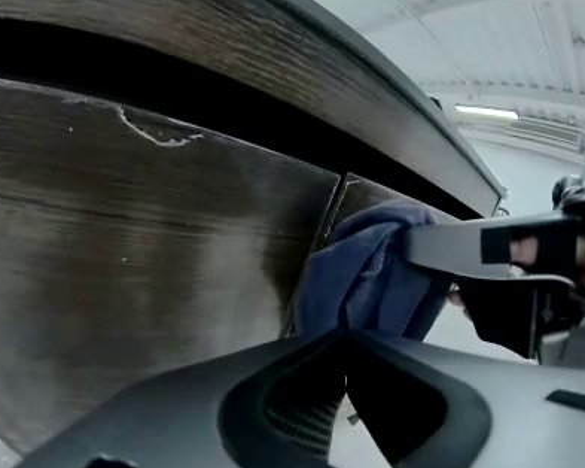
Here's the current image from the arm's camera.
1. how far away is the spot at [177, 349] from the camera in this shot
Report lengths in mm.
The camera is 185mm from the spot at [177, 349].
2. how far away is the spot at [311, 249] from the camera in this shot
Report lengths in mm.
The camera is 192mm from the spot at [311, 249].
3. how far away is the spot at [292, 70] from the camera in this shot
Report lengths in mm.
The camera is 115mm from the spot at [292, 70].
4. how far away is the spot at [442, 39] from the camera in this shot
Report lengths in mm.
The camera is 1920mm from the spot at [442, 39].
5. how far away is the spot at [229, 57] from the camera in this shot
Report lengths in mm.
The camera is 101mm from the spot at [229, 57].
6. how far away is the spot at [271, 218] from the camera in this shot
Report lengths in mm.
The camera is 163mm from the spot at [271, 218].
